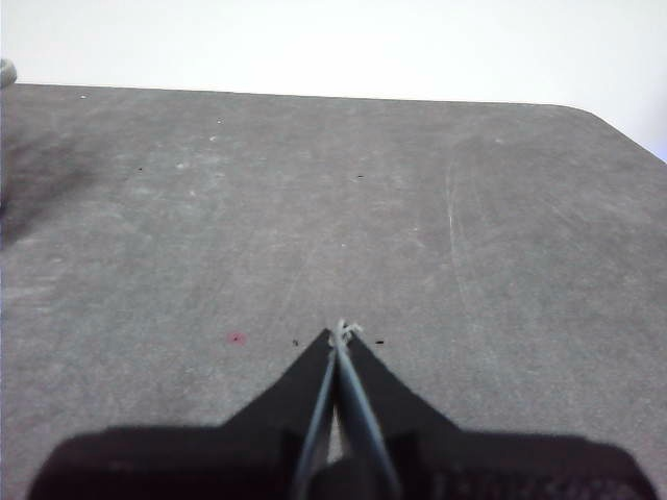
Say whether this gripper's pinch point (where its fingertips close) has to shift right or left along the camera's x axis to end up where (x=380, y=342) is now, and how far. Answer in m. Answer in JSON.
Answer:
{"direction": "right", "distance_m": 0.024}

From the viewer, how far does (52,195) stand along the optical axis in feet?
1.378

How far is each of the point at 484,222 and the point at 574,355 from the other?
0.520ft

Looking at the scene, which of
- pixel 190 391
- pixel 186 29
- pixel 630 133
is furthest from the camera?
pixel 630 133

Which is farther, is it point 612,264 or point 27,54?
point 27,54

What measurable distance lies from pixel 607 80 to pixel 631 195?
1.043ft

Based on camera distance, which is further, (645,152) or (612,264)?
(645,152)

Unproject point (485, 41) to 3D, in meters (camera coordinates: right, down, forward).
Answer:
(0.206, -0.298, 0.678)

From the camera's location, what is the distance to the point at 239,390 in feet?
0.840

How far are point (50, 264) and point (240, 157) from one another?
0.745 ft

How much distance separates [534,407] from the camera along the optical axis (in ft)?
0.845

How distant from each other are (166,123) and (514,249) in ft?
1.437

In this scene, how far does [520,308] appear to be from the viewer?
1.065ft

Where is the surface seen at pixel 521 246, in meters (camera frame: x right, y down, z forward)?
(0.149, -0.002, 0.390)

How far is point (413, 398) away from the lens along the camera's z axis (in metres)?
0.091

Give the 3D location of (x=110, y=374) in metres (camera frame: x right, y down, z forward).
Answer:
(-0.127, 0.069, 0.260)

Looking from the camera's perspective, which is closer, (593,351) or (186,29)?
(593,351)

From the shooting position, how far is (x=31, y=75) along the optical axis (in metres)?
0.686

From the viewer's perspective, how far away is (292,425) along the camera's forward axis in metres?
0.079

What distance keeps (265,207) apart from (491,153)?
0.290 meters

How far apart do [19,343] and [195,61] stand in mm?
530

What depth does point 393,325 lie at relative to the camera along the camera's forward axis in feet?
1.001

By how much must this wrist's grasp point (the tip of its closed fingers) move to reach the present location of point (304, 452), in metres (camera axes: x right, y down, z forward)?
(-0.006, 0.008, -0.056)

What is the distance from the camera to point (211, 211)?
41.2cm

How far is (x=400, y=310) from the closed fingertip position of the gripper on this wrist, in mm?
188

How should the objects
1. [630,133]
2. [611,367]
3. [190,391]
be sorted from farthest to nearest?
[630,133], [611,367], [190,391]

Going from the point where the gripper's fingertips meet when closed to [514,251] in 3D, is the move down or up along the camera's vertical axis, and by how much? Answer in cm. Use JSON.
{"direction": "up", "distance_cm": 2.4}
